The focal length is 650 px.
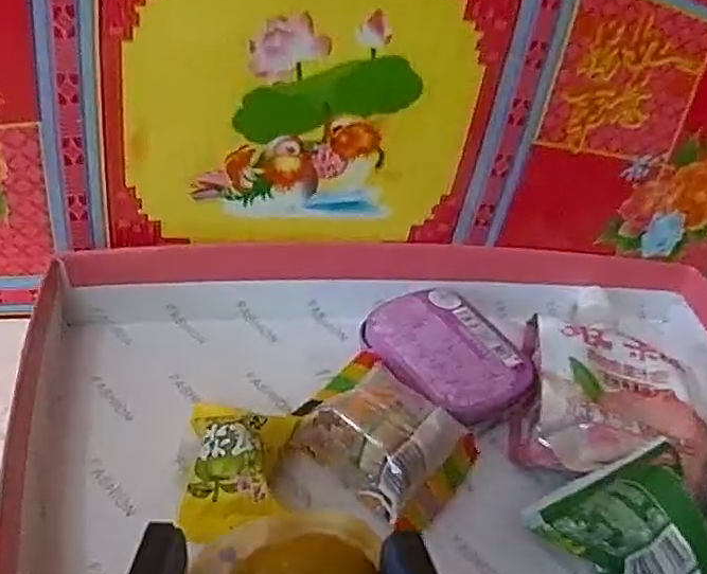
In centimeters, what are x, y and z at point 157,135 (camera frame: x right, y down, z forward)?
(-6.1, -5.0, 19.7)

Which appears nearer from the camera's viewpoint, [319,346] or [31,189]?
[31,189]

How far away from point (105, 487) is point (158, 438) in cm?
2.4

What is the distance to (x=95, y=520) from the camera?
0.545 ft

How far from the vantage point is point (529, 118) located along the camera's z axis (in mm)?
220

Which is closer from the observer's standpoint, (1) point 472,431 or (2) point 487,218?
(1) point 472,431

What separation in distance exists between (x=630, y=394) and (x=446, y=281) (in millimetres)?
85

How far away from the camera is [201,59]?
0.185 metres

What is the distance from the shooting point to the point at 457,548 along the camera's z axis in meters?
0.183

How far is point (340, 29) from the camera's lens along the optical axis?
7.38 inches

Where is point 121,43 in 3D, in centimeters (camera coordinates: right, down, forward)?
(-6.6, -7.4, 17.5)

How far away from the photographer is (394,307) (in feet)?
0.782

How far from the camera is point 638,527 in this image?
0.159 metres

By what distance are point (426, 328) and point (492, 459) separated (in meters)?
0.052

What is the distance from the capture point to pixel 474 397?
0.209 metres

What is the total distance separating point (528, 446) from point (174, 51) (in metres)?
0.167

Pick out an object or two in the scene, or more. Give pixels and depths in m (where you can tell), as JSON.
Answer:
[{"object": "clear wrapped snack", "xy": [390, 444]}, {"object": "pink pouch", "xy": [613, 407], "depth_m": 0.203}, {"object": "pink-rimmed shallow box", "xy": [30, 396], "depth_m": 0.168}, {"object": "yellow candy", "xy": [226, 470], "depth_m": 0.169}, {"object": "purple pack", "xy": [448, 354], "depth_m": 0.223}]

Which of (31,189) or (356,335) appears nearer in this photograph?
(31,189)
